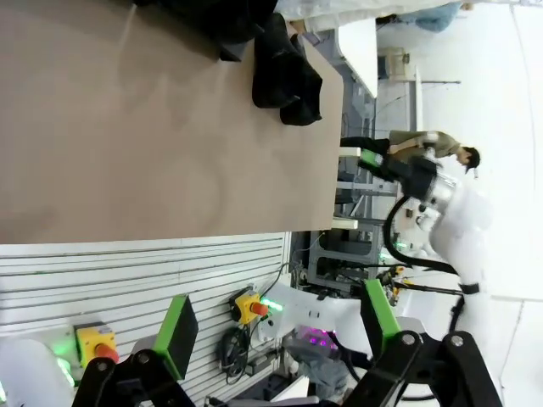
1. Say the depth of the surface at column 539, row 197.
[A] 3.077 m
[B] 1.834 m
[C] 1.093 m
A
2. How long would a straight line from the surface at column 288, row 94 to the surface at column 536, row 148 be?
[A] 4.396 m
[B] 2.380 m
A
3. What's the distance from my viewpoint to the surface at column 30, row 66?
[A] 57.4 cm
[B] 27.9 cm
B
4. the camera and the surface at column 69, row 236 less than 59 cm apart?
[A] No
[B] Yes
B
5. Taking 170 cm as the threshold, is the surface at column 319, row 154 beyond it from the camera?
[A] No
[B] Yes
A
